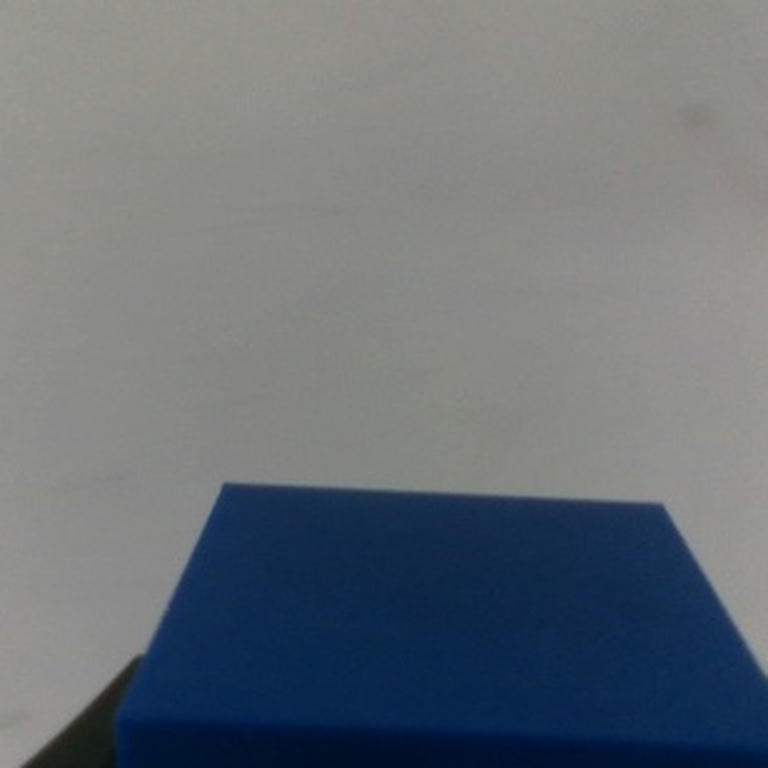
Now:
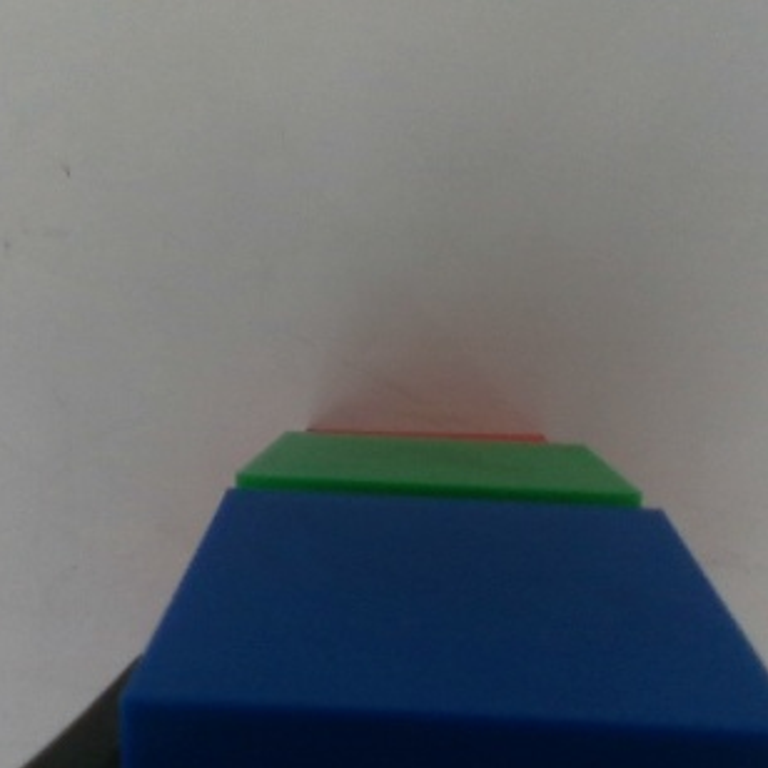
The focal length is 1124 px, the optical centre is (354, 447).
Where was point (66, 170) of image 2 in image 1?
out of view
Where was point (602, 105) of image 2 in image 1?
out of view
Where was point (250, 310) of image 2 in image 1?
out of view
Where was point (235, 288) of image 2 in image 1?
out of view
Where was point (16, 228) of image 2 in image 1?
out of view
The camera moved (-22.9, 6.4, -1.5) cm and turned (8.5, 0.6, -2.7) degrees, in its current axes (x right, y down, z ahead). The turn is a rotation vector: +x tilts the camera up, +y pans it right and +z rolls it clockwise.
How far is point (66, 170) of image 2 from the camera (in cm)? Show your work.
In image 1: out of view, so can't triangulate
Estimated depth ≈ 23.3 cm
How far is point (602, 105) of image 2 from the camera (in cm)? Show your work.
In image 1: out of view, so can't triangulate
Estimated depth ≈ 22.9 cm
